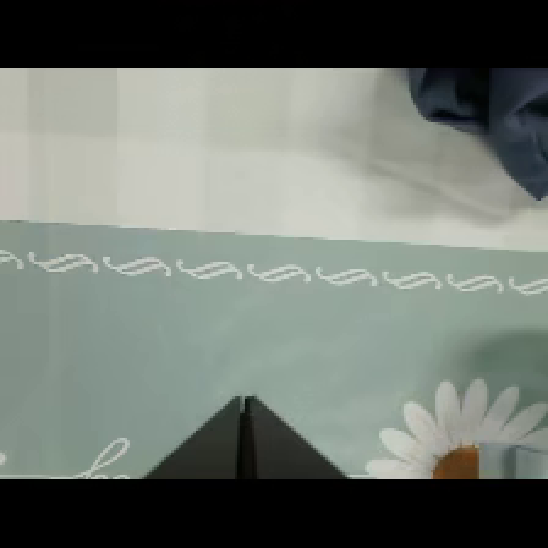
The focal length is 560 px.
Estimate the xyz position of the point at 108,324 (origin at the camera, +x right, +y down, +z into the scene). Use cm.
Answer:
(-6.9, 1.0, 29.8)

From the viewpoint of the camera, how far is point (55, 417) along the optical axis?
307mm

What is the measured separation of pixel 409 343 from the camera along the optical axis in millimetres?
322

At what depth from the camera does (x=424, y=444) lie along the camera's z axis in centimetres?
34.1

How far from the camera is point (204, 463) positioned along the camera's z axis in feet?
0.452

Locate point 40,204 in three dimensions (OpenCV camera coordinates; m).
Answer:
(-0.098, -0.050, 0.278)

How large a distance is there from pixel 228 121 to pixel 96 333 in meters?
0.130

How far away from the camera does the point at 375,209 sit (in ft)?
0.984

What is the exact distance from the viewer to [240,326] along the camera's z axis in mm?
307

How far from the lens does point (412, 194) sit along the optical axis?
300mm

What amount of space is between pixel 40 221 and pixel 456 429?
26.6 centimetres

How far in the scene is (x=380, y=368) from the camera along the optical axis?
0.324m

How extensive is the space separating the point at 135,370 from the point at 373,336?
0.441 ft

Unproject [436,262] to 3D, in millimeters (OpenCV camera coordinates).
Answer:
(110, -23, 312)

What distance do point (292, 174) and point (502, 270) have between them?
0.438ft

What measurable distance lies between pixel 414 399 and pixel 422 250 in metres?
0.089

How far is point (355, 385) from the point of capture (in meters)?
0.325
